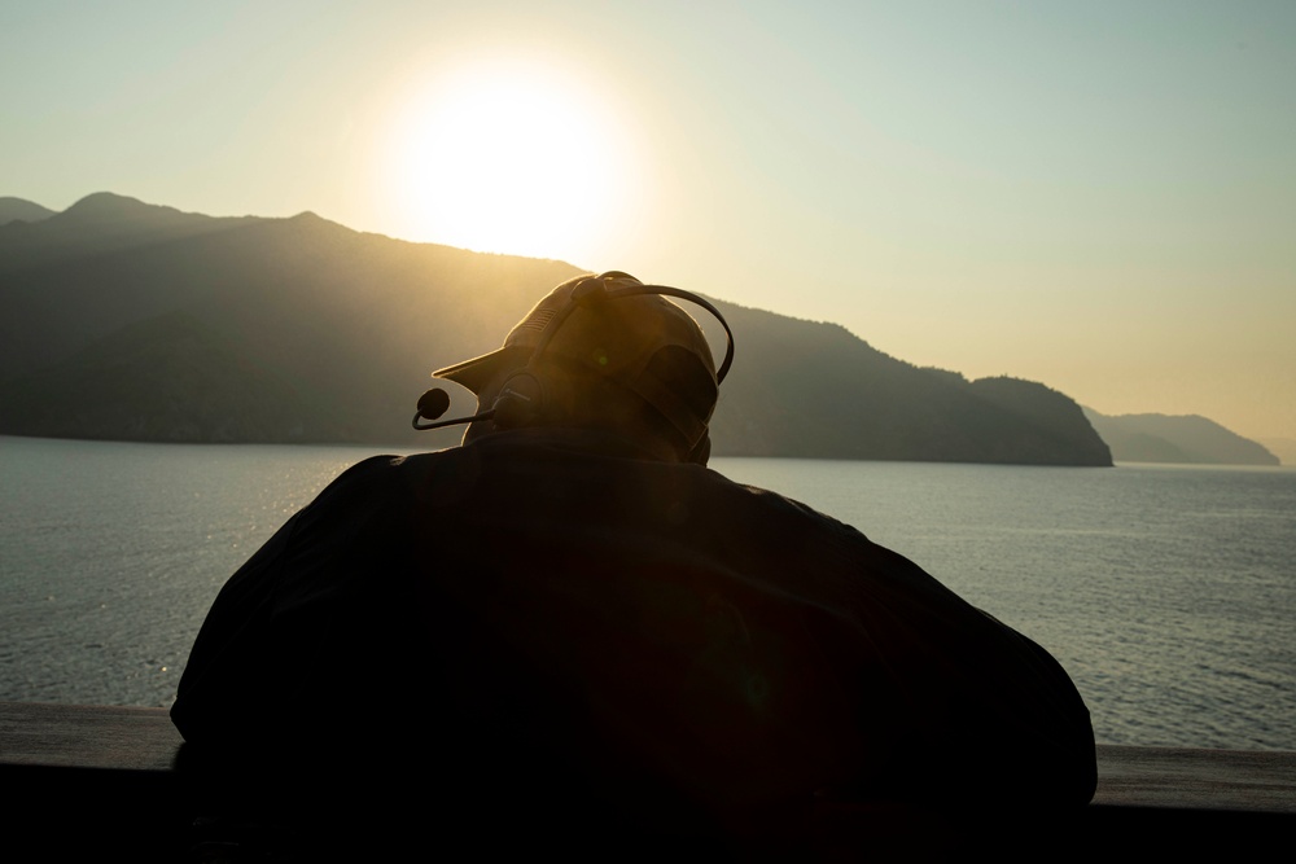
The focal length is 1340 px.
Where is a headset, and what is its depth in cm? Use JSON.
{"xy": [534, 387], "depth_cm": 97.6}
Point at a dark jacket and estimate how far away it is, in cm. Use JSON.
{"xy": [618, 650], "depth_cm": 82.4}
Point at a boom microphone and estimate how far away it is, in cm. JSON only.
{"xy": [438, 408], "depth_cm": 105.8}
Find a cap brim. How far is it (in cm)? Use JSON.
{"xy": [481, 368], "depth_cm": 108.8}
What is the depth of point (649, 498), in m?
0.88
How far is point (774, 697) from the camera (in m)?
0.83
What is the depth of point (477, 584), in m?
0.84
